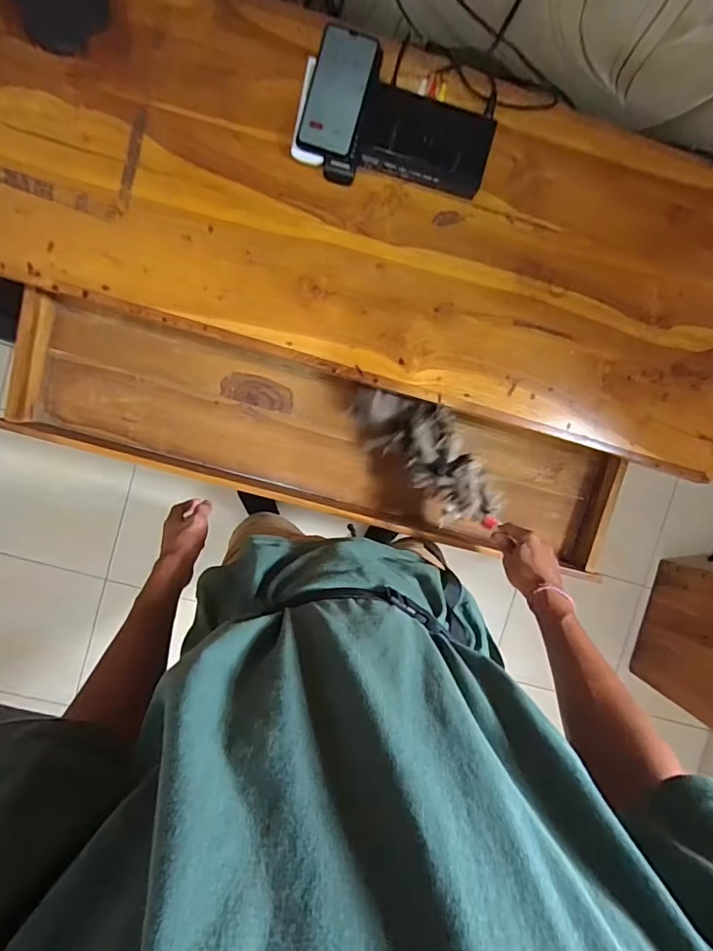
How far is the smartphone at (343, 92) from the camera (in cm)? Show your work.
Edges: (356, 31), (317, 155)
True size parallel to the image plane ≈ 17.2 cm
Apparent size = √((356 - 317)² + (155 - 31)²) = 130 px
Focal length ≈ 490 px
Distance from the camera = focal length · true size / apparent size = 490 · 17.2 / 130 = 64.8 cm
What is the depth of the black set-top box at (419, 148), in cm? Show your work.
Edges: (364, 122), (487, 161)
True size parallel to the image plane ≈ 17.6 cm
Apparent size = √((487 - 364)² + (161 - 122)²) = 129 px
Distance from the camera = focal length · true size / apparent size = 490 · 17.6 / 129 = 66.9 cm
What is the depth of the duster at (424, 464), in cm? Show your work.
Edges: (375, 388), (489, 529)
True size parallel to the image plane ≈ 29.0 cm
Apparent size = √((489 - 375)² + (529 - 388)²) = 181 px
Distance from the camera = focal length · true size / apparent size = 490 · 29.0 / 181 = 78.5 cm
